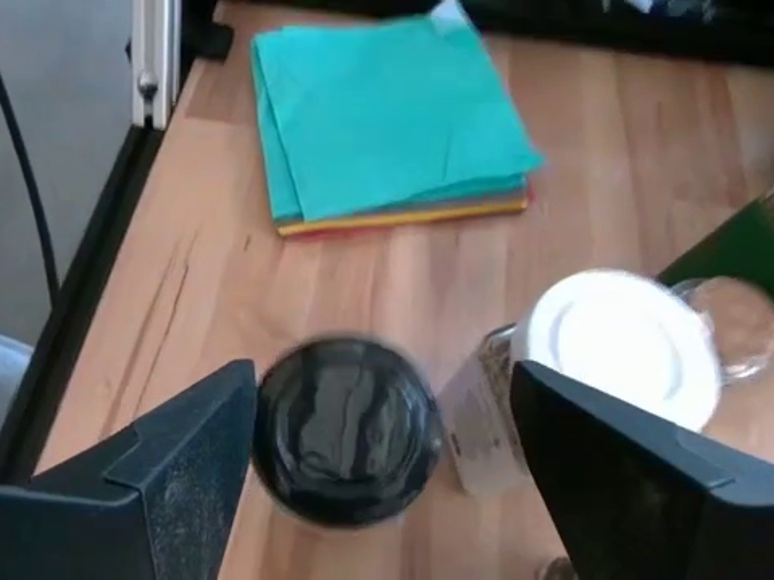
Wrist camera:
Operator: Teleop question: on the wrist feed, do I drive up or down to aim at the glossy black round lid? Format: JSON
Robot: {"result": "down"}
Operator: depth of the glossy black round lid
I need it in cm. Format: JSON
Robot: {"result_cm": 10.8}
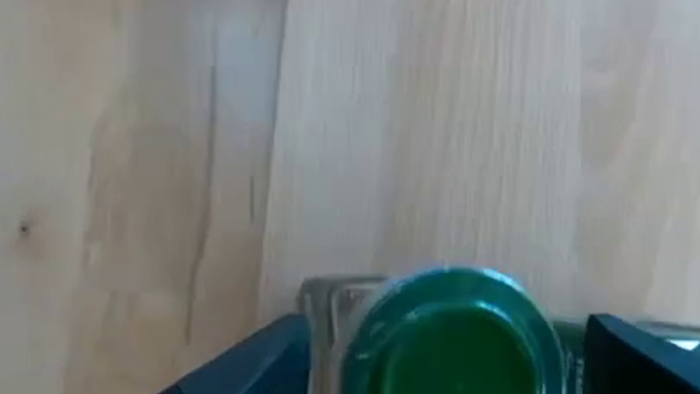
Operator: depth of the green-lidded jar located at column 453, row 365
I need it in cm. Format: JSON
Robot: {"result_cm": 10.3}
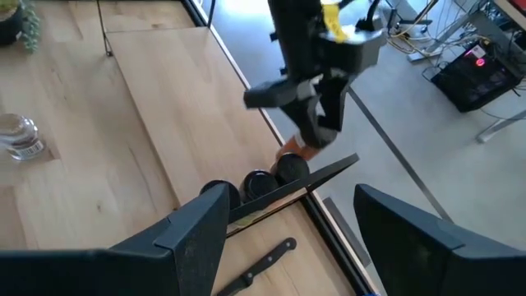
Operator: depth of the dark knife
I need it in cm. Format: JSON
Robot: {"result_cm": 38.0}
